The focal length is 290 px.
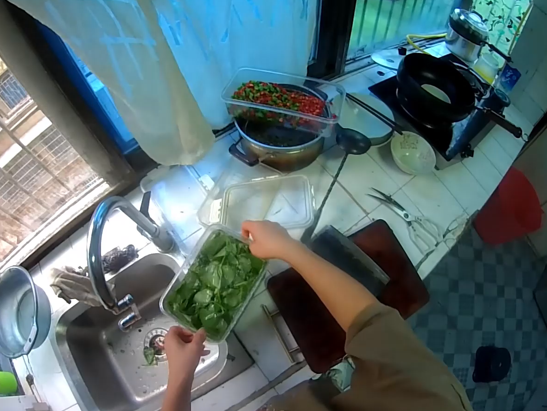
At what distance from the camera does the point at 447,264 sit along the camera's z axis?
138.0 centimetres

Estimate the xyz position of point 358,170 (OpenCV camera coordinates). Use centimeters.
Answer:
(24.1, -10.3, 78.9)

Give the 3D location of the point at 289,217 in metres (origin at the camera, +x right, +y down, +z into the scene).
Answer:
(0.041, 0.029, 0.721)

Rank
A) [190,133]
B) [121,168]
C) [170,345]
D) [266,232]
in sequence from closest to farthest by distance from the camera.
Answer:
[170,345]
[266,232]
[190,133]
[121,168]

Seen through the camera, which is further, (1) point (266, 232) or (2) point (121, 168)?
(2) point (121, 168)

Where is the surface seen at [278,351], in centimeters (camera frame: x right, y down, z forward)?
(1.5, 32.0, 57.6)

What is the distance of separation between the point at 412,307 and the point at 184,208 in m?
0.629

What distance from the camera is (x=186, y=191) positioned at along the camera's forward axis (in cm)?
77.1

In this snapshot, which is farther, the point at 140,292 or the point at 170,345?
the point at 140,292

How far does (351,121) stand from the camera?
30.40 inches

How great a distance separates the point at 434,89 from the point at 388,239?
48.7 centimetres

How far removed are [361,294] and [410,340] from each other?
12.3 cm

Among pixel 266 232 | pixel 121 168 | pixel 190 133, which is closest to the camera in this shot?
pixel 266 232

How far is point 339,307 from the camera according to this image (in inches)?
16.39

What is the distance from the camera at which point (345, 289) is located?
42.4 centimetres

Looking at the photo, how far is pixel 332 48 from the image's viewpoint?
84.9 centimetres

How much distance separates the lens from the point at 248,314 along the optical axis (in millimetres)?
622

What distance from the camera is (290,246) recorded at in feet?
1.629

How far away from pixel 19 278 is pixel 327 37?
1293 mm

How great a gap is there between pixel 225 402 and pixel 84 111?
0.742 metres

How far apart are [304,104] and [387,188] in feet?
1.058

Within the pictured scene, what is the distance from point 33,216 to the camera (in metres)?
0.539
